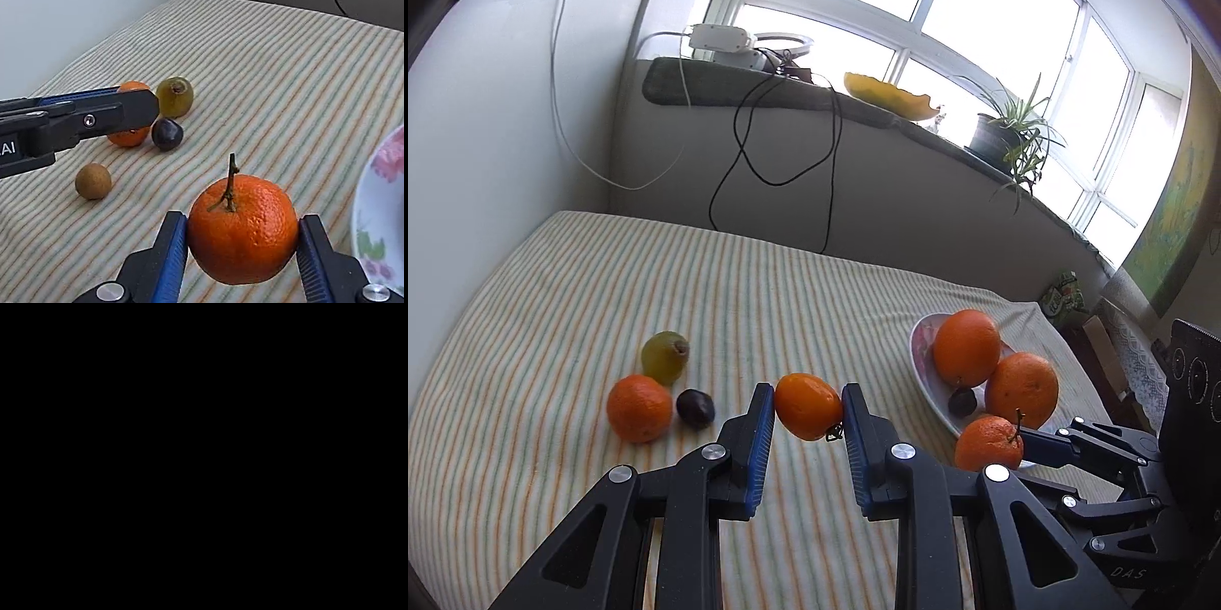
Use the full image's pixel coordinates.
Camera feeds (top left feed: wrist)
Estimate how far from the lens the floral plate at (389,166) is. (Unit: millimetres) 185 millimetres.
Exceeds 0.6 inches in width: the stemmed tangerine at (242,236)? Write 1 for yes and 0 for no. 1
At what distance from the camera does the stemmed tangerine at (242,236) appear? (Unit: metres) 0.102 metres.
